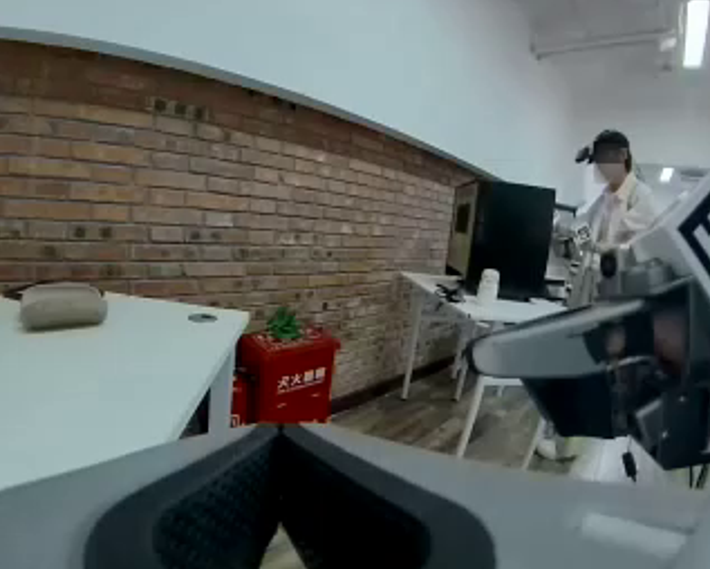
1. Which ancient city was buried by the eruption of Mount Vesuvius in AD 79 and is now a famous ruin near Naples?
Pompeii
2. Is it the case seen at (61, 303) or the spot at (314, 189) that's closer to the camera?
the case seen at (61, 303)
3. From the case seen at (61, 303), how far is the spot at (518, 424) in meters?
2.25 metres
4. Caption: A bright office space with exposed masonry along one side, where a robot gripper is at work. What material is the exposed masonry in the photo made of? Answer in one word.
Brick
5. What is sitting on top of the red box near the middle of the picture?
A green plant
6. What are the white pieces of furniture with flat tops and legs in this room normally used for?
They are tables, used for working at and putting things on.
